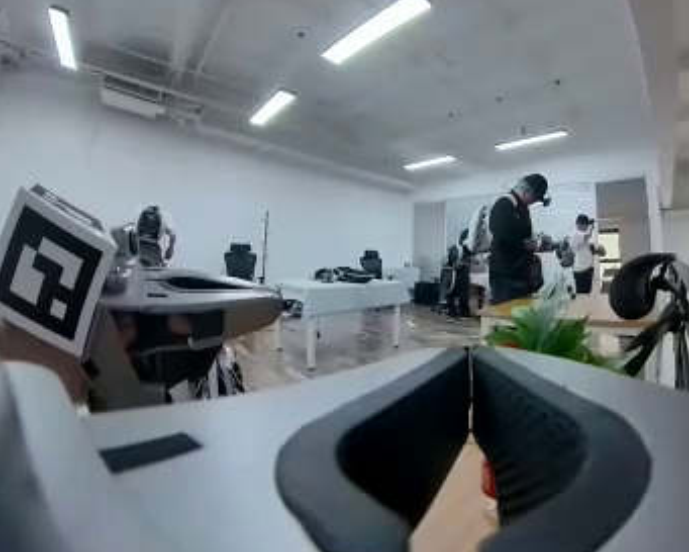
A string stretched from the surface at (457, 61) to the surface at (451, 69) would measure 20.9 centimeters.
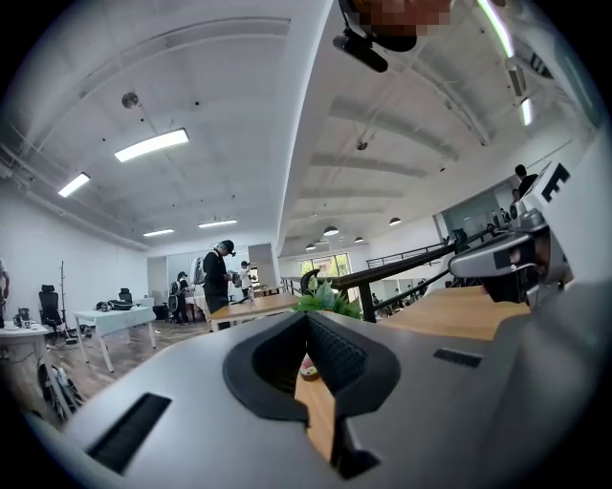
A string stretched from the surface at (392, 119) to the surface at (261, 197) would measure 407.8 centimeters.
